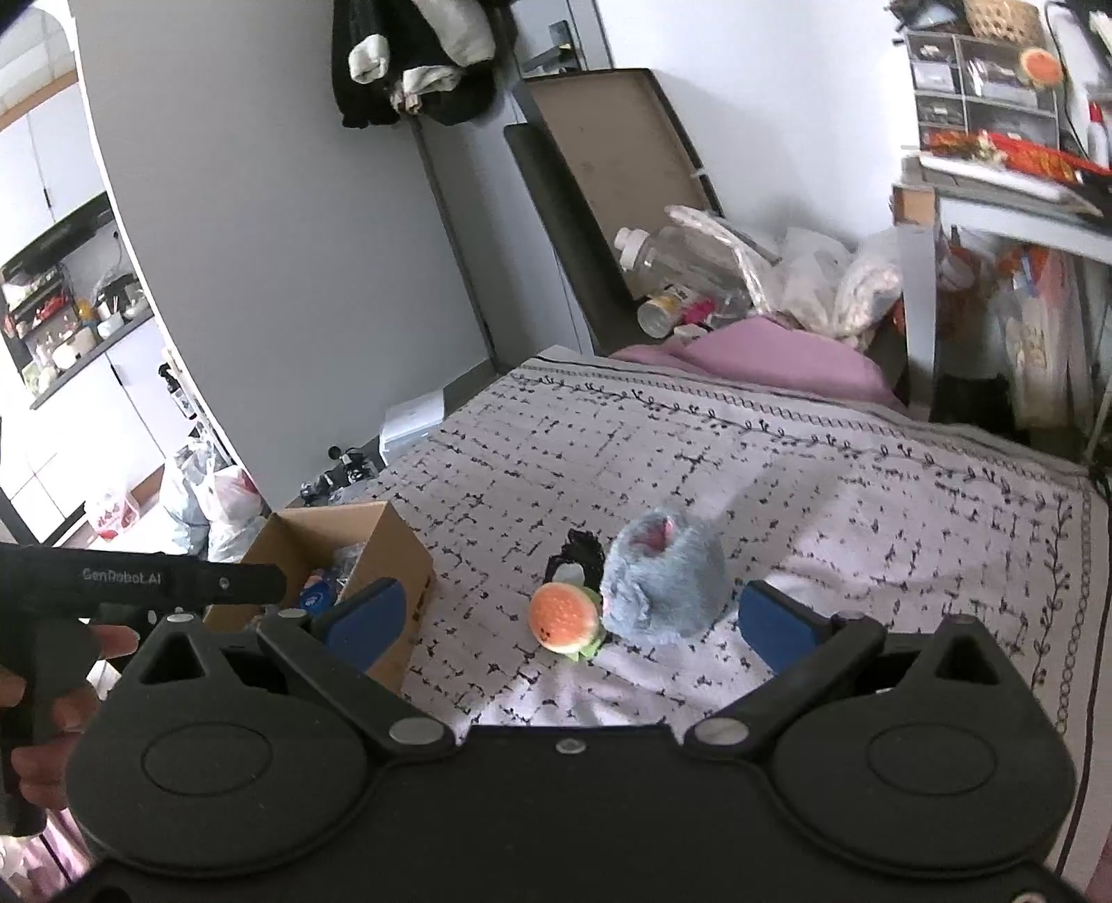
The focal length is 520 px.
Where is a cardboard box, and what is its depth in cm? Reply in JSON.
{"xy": [299, 540], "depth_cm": 46.0}
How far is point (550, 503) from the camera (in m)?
0.500
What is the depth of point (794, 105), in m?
0.695
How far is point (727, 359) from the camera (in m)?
0.626
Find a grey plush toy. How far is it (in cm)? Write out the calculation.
Position in the image: (666, 587)
Edges: (603, 579), (726, 573)
Size in pixels = sqrt((726 - 603)^2 + (579 - 573)^2) = 123 px
Real size: about 8.2 cm
Depth = focal length * real size / size in pixels = 520 * 8.2 / 123 = 34.7 cm
